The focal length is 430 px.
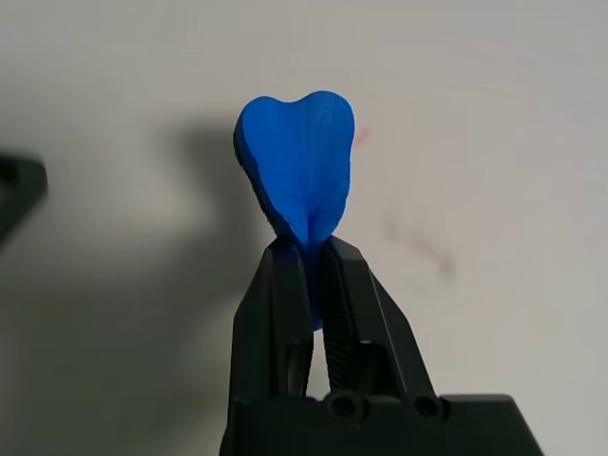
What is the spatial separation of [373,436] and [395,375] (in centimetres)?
1.7

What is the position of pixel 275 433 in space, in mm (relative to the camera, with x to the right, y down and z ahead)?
(-4, 31, 65)

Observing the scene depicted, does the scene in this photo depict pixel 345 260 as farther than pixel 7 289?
No

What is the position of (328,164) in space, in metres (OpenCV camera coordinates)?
(0.007, -0.019, 0.128)

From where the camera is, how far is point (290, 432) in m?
0.065

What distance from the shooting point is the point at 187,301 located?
179mm

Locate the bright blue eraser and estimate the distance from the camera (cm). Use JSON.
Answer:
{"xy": [299, 175], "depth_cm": 12.6}

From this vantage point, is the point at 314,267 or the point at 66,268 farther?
the point at 66,268

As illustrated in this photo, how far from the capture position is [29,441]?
0.520ft

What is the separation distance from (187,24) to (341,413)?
204 millimetres

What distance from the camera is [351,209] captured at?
199mm

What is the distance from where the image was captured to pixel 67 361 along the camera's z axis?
16.7 centimetres

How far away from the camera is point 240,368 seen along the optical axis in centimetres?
8.0

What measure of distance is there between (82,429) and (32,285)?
0.199 feet

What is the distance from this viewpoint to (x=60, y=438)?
160 mm

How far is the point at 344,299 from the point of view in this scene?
98 mm

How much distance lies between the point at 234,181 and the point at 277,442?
14.5 centimetres

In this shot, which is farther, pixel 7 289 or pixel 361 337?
pixel 7 289
